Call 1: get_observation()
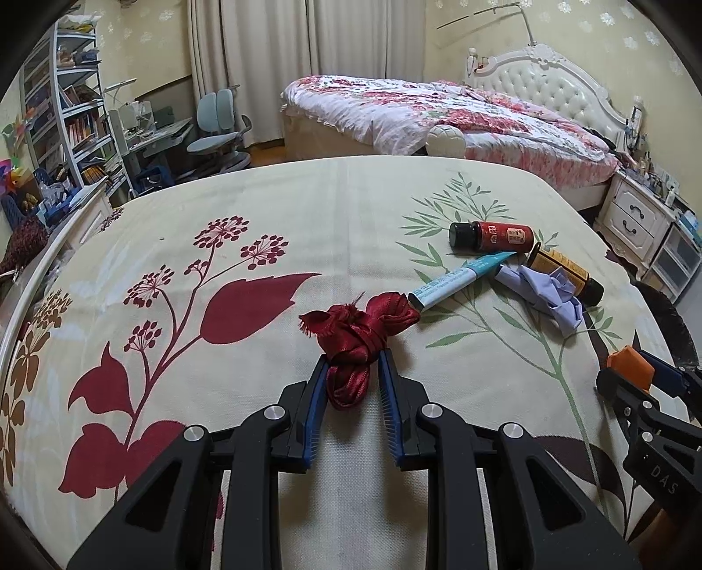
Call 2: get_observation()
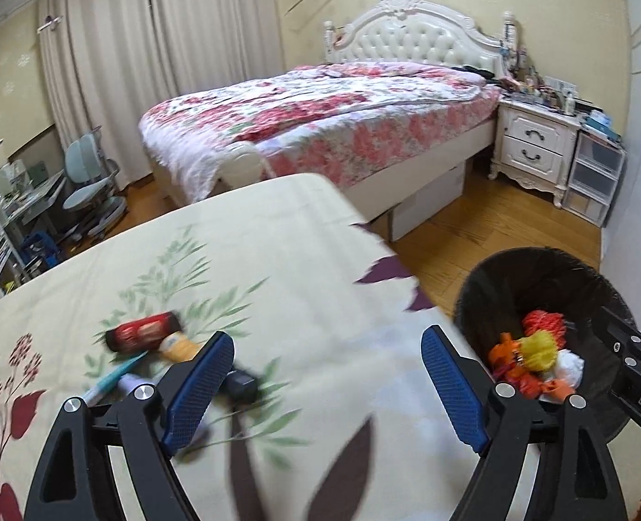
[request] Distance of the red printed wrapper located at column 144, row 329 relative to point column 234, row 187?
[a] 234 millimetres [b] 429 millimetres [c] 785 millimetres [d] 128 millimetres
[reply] [b] 429 millimetres
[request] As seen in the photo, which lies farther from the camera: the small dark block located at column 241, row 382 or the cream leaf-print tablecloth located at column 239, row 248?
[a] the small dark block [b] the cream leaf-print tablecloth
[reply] [b] the cream leaf-print tablecloth
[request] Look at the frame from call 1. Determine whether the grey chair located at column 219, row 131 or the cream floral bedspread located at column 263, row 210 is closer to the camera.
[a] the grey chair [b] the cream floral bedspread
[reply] [b] the cream floral bedspread
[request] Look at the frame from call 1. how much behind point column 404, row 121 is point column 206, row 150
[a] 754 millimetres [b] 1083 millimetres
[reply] [b] 1083 millimetres
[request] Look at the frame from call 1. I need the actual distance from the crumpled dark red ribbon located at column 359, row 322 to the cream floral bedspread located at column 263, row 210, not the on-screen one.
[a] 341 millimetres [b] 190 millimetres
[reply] [b] 190 millimetres
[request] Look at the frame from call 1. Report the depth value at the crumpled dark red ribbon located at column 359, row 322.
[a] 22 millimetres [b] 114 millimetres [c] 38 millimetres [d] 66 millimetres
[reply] [b] 114 millimetres
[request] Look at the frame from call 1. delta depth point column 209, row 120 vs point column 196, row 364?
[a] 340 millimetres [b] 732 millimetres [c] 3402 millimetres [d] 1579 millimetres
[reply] [d] 1579 millimetres
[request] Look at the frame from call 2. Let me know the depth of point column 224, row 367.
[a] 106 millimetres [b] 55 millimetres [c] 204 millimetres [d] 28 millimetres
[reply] [a] 106 millimetres
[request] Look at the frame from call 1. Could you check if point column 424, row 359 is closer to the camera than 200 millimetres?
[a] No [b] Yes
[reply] [b] Yes
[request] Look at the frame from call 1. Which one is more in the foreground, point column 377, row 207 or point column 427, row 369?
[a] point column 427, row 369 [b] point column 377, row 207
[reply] [a] point column 427, row 369
